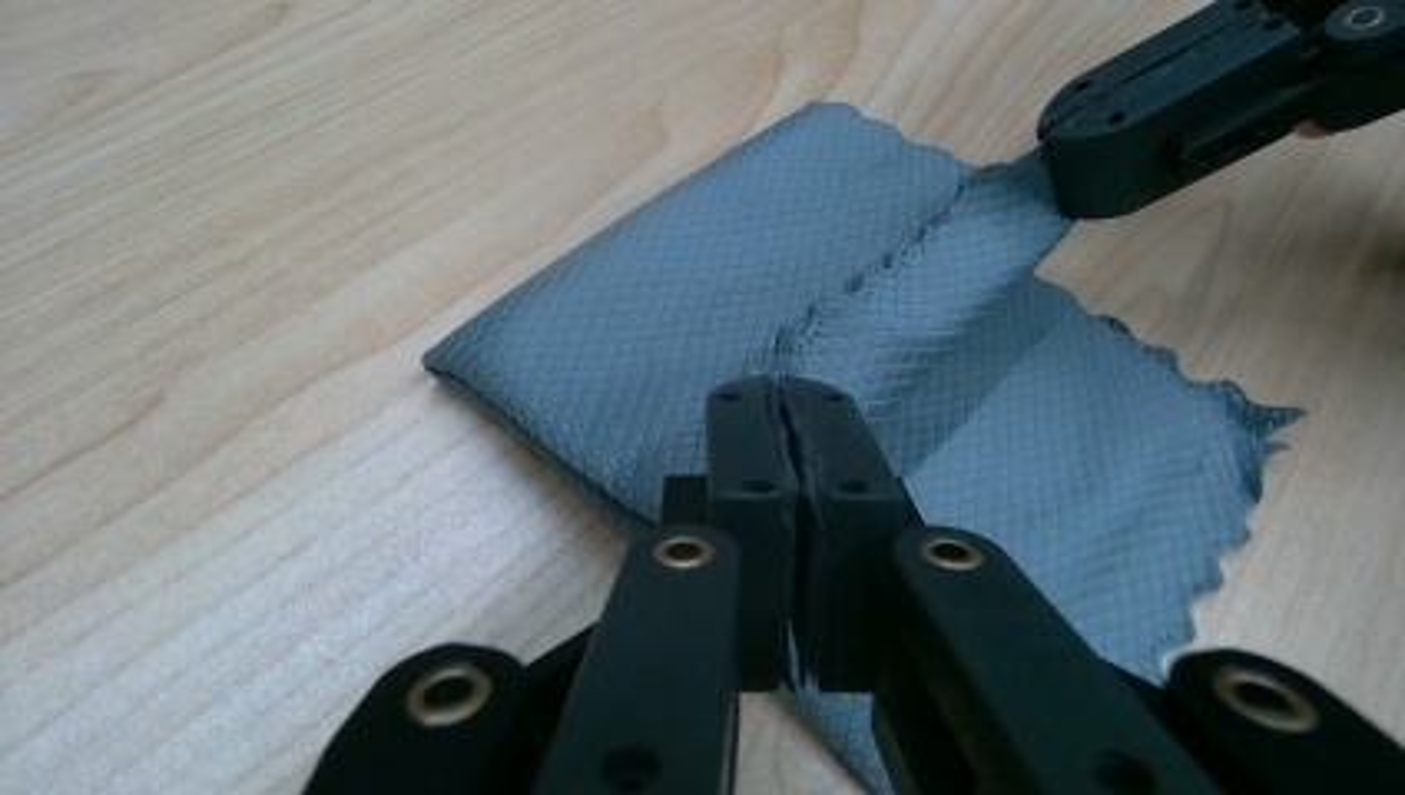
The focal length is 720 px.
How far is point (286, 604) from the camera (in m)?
0.118
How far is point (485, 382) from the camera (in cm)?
12.1
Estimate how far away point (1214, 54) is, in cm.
12.5
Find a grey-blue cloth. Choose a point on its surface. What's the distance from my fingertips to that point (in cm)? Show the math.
Where the fingertips would meet: pixel (764, 445), depth ≈ 11.4 cm
Grey-blue cloth: pixel (826, 263), depth ≈ 16.0 cm
Ahead = object depth - fingertip depth = 16.0 - 11.4 = 4.6 cm
Right of the fingertips ≈ 1.8 cm
Down from the fingertips ≈ -3.7 cm
Distance = √(ahead² + right² + down²) = √(4.6² + 1.8² + (-3.7)²) = 6.2 cm
